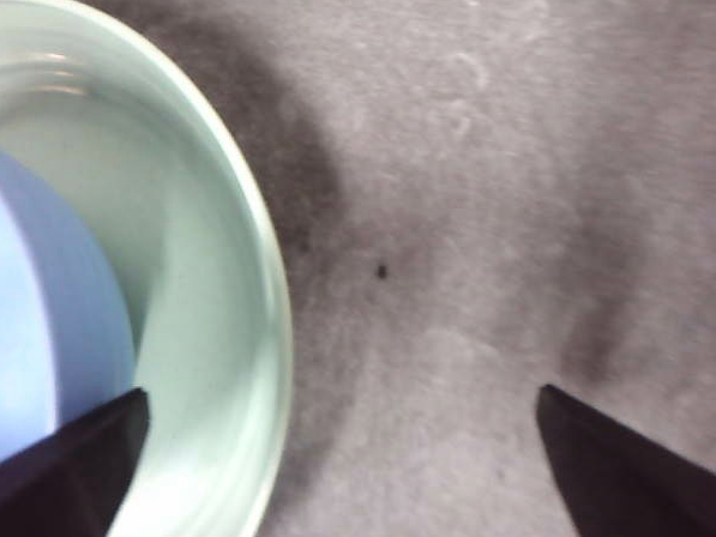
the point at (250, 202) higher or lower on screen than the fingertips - Higher.
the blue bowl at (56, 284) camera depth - 10.6 centimeters.
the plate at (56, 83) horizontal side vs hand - Left.
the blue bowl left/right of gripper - Left.
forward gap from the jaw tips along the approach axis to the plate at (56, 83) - 8.4 centimeters.
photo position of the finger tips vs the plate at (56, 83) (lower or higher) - Lower.
